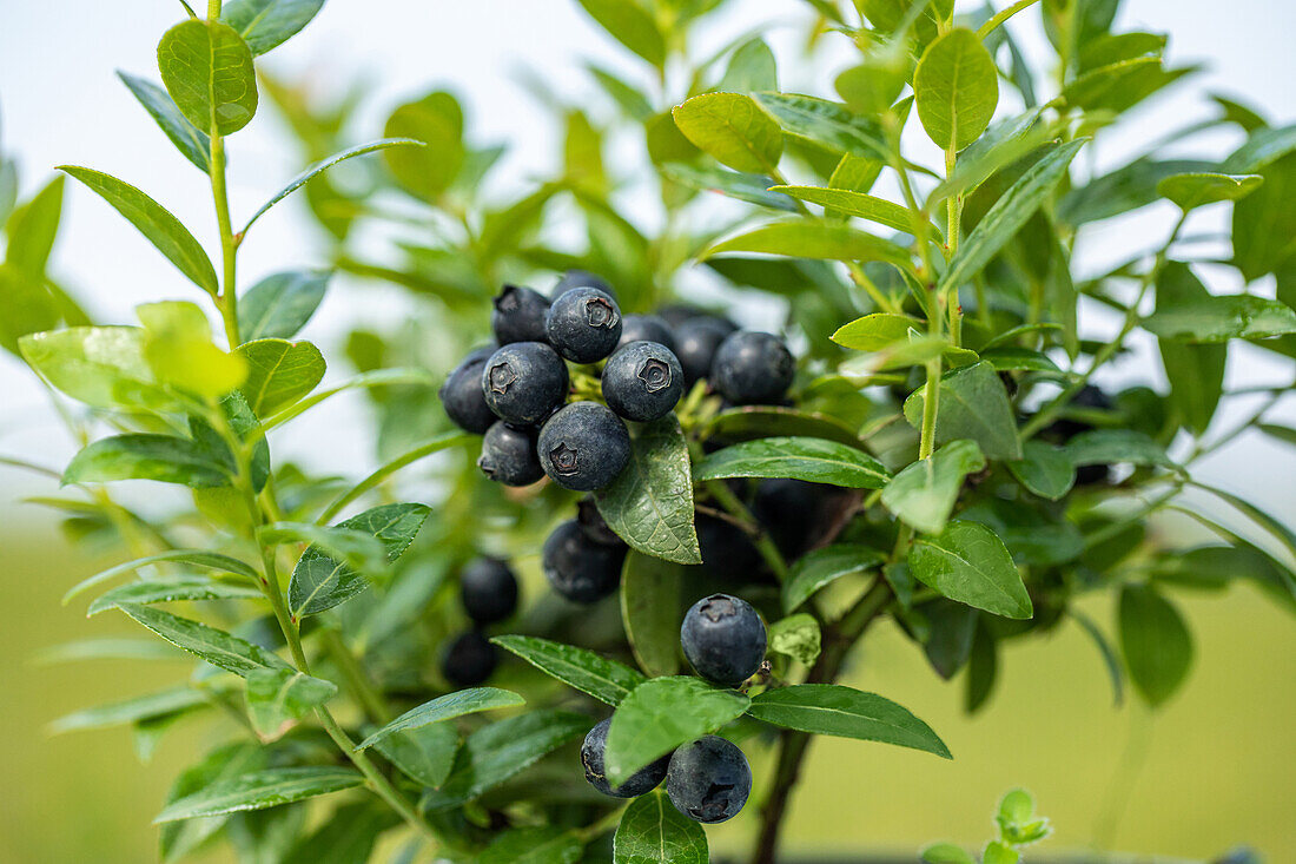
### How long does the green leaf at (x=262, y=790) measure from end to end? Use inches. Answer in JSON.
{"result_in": 1.4}

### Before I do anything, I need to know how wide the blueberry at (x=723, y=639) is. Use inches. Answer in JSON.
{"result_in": 0.5}

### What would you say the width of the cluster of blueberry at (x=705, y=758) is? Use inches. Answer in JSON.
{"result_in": 0.9}

